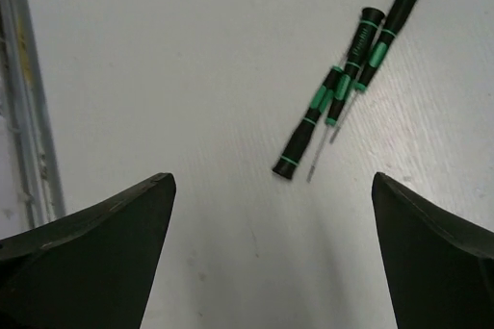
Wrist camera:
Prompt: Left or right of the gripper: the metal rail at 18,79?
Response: Left.

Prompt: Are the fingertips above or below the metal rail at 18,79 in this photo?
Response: Below.

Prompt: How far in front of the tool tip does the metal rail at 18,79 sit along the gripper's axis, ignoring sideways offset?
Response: 18.5 cm.

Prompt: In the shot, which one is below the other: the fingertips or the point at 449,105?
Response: The fingertips.

